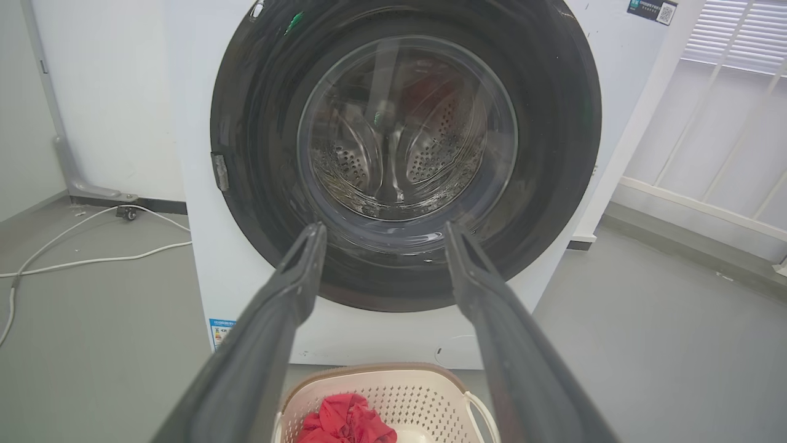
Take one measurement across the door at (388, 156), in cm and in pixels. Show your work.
True size ≈ 49.4 cm
Edges: (211, 156), (596, 156)
Size in the image = 596 − 211 = 385 px
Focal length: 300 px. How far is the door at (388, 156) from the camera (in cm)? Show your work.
Depth = focal length × true size / size in the image = 300 × 49.4 / 385 = 38.5 cm
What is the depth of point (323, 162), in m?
0.460
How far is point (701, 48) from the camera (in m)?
1.182
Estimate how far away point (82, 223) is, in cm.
96.9
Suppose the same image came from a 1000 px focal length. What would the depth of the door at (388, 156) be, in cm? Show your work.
Depth = focal length × true size / size in the image = 1000 × 49.4 / 385 = 128.3 cm
